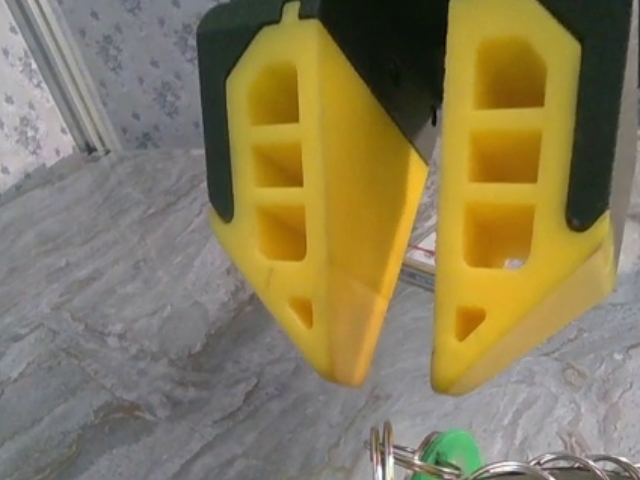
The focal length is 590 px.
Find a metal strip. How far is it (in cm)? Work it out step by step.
Pixel: (36, 15)
Endpoints: (34, 55), (70, 38)
Apparent span = sqrt((70 - 34)**2 + (55 - 38)**2) = 40 px
Physical span ~ 5.1 cm
Depth = focal length * physical span / apparent span = 590 * 5.1 / 40 = 75.2 cm
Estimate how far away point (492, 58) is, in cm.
8.8
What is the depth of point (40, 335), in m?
0.453
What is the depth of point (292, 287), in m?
0.105
